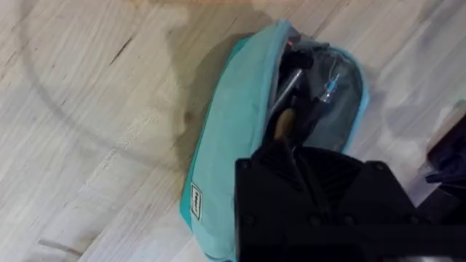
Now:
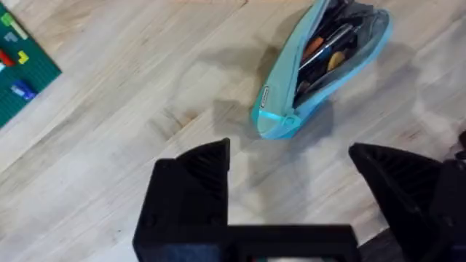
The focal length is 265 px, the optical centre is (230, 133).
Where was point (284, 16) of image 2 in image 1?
[192, 60]
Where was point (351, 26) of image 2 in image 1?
[300, 70]
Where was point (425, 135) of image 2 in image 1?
[394, 164]
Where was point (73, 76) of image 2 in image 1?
out of view
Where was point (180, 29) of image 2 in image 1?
[14, 120]
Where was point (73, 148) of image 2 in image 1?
out of view
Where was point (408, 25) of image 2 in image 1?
[368, 38]
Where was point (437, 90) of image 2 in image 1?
[405, 112]
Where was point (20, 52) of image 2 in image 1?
out of view
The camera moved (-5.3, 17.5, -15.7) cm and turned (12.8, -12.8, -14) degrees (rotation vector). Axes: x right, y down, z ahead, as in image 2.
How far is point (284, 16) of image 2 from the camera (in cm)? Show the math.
Match in image 1: (192, 60)
Lens distortion: small
Without the rotation = (192, 60) rotated by (-12.8, 12.8, 14) degrees = (262, 121)
Shift in y = 121 - 16 = 105 px
Pixels from centre = 121 - 133 = -12 px
Depth = (focal length × move down - pixels from centre × move ahead) / shift = (265 × 17.5 - (-12) × (-15.7)) / 105 = (4637.5 - 188.4) / 105 = 4449.1 / 105 = 42.4 cm
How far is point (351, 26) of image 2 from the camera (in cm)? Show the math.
Match in image 1: (300, 70)
Lens distortion: small
Without the rotation = (300, 70) rotated by (-12.8, 12.8, 14) degrees = (373, 155)
Shift in y = 155 - 26 = 129 px
Pixels from centre = 155 - 133 = 22 px
Depth = (focal length × move down - pixels from centre × move ahead) / shift = (265 × 17.5 - 22 × (-15.7)) / 129 = (4637.5 - (-345.4)) / 129 = 4982.9 / 129 = 38.6 cm
